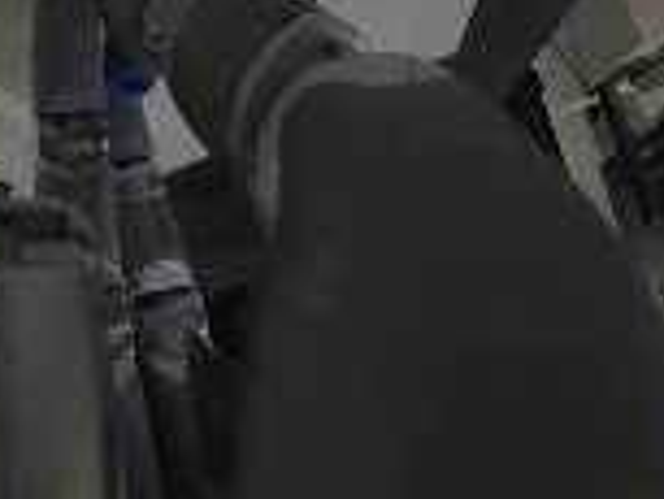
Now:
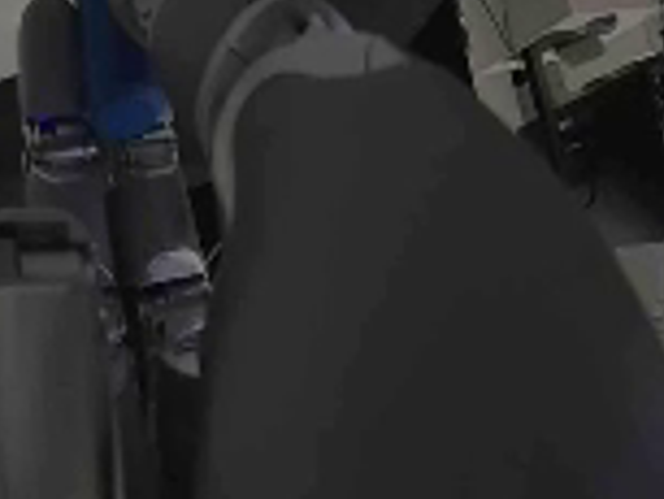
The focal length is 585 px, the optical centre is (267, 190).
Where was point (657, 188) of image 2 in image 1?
out of view
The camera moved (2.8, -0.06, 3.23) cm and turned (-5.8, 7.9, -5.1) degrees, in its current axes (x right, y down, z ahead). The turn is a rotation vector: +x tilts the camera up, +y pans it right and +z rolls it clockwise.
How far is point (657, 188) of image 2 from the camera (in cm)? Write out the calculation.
Match in image 1: out of view, so can't triangulate
Estimated depth ≈ 126.6 cm
